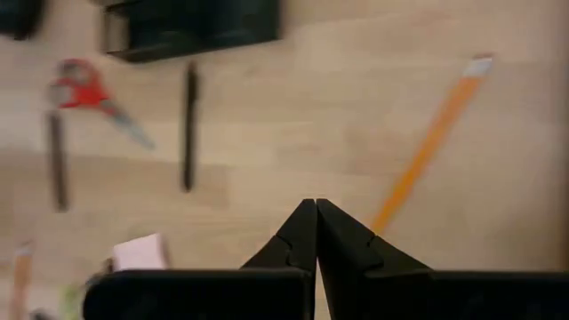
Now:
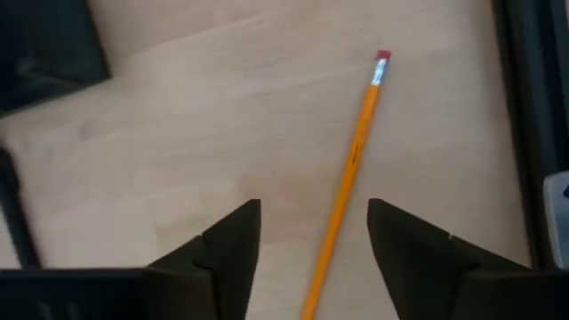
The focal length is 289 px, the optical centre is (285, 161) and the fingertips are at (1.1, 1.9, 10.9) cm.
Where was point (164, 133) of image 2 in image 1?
[303, 84]
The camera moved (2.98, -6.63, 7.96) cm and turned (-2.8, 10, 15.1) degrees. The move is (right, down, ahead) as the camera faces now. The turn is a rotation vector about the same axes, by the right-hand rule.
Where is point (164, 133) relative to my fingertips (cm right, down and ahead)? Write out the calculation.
Match in image 1: (303, 84)
Lens distortion: small
Corrected for the turn = (303, 84) rotated by (2.8, -10, -15.1) degrees = (230, 73)
Parallax in x = 230 - 164 = 66 px
Pixels from centre = 230 - 285 = -55 px
Depth = (focal length * move right - pixels from centre * move ahead) / parallax = (289 * 2.98 - (-55) * 7.96) / 66 = (861.22 - (-437.8)) / 66 = 1299.02 / 66 = 19.7 cm
Right of the camera ~ -8.4 cm
Down from the camera ~ -1.9 cm
Offset = (right, down, depth) - fingertips = (-8.4, -1.9, 19.7) - (1.1, 1.9, 10.9) = (-9.5, -3.8, 8.8) cm
Between the fingers? no
